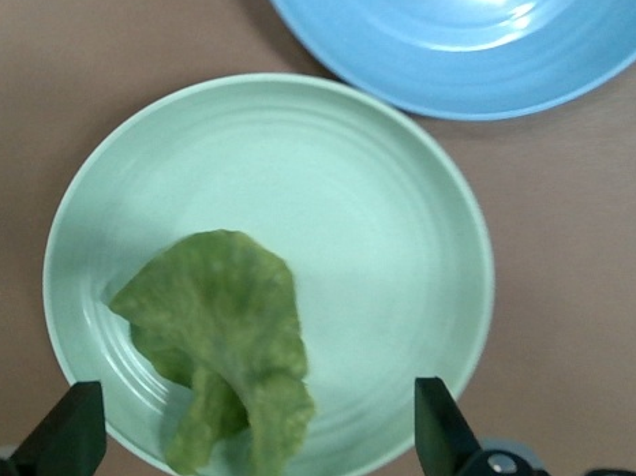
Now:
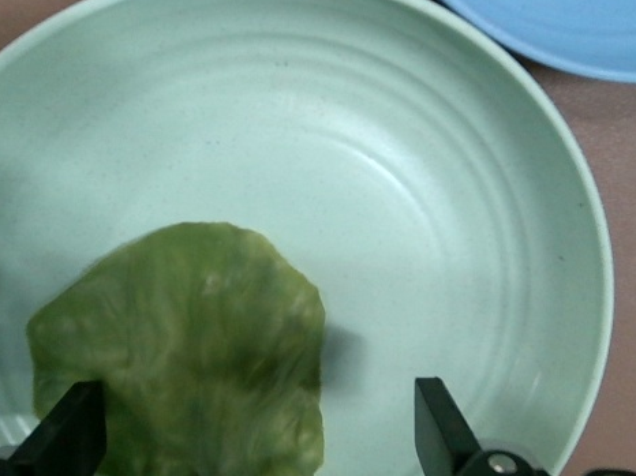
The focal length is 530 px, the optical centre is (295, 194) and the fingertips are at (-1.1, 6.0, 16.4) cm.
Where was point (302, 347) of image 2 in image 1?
[280, 299]
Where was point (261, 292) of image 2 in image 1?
[248, 267]
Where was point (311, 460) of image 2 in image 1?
[299, 370]
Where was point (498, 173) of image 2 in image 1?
[414, 182]
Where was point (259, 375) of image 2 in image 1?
[254, 318]
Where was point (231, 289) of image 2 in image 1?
[229, 268]
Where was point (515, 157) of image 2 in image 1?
[422, 171]
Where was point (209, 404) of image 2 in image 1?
[224, 337]
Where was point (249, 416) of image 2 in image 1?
[251, 343]
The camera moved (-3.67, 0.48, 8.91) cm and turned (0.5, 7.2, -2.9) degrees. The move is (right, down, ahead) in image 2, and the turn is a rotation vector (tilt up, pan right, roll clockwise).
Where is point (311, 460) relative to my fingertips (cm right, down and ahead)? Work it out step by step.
Match in image 1: (299, 370)
Lens distortion: small
Corrected for the turn = (299, 370) rotated by (-0.5, -7.2, 2.9) degrees = (223, 375)
Shift in x = 223 - 311 = -88 px
Pixels from centre = 223 - 295 = -72 px
Depth = (focal length * move right - pixels from centre * move ahead) / shift = (530 * (-3.67) - (-72) * 8.91) / (-88) = (-1945.1 - (-641.52)) / (-88) = -1303.58 / (-88) = 14.8 cm
Right of the camera = (x - centre x) * depth / focal length = (311 - 295) * 14.8 / 530 = 0.4 cm
Down from the camera = (y - centre y) * depth / focal length = (460 - 194) * 14.8 / 530 = 7.4 cm
From the fingertips = (right, down, depth) - fingertips = (0.4, 7.4, 14.8) - (-1.1, 6.0, 16.4) = (1.5, 1.4, -1.6) cm
Between the fingers? maybe
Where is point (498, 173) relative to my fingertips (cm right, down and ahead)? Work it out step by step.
Match in image 1: (414, 182)
Lens distortion: small
Corrected for the turn = (414, 182) rotated by (-0.5, -7.2, 2.9) degrees = (346, 191)
Shift in x = 346 - 498 = -152 px
Pixels from centre = 346 - 295 = 51 px
Depth = (focal length * move right - pixels from centre * move ahead) / shift = (530 * (-3.67) - 51 * 8.91) / (-152) = (-1945.1 - 454.41) / (-152) = -2399.51 / (-152) = 15.8 cm
Right of the camera = (x - centre x) * depth / focal length = (498 - 295) * 15.8 / 530 = 6.1 cm
Down from the camera = (y - centre y) * depth / focal length = (173 - 194) * 15.8 / 530 = -0.6 cm
From the fingertips = (right, down, depth) - fingertips = (6.1, -0.6, 15.8) - (-1.1, 6.0, 16.4) = (7.2, -6.6, -0.6) cm
Between the fingers? no
